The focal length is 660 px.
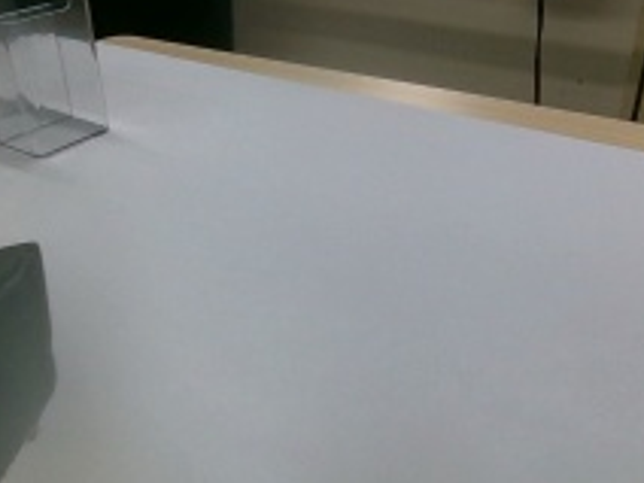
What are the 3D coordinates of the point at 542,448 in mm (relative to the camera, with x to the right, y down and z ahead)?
(70, 65, 212)

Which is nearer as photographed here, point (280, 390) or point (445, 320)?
point (280, 390)

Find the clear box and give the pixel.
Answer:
(4, 56)

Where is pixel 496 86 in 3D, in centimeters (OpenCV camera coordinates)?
(41.2, -36.7, 155.6)

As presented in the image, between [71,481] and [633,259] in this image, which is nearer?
[71,481]

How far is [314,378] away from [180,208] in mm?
149

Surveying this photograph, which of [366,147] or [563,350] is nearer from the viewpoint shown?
[563,350]

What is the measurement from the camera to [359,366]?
246mm

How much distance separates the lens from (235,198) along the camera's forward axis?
0.360m

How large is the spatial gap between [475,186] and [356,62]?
4.656 ft

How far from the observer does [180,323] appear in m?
0.269

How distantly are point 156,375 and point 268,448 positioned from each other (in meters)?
0.056

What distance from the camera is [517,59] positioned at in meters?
1.501

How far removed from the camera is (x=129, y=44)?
711mm

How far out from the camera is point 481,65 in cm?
155.2

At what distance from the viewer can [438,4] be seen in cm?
153.5

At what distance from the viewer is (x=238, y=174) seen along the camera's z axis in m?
0.384

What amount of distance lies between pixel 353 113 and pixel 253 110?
0.236 ft
